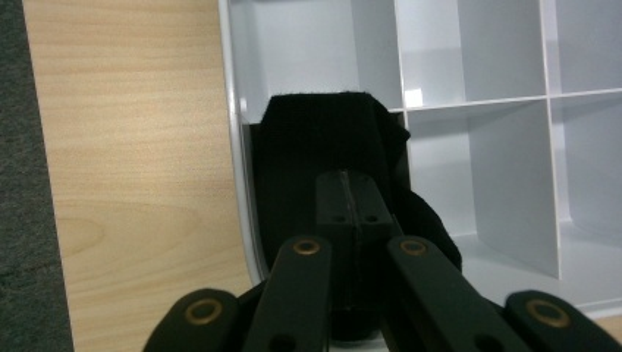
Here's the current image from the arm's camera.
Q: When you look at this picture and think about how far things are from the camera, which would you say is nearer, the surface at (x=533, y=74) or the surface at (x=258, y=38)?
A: The surface at (x=533, y=74)
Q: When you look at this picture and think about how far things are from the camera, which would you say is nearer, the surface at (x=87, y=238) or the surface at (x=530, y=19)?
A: The surface at (x=530, y=19)
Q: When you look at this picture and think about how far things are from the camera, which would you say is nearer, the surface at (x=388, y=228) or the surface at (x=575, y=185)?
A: The surface at (x=388, y=228)
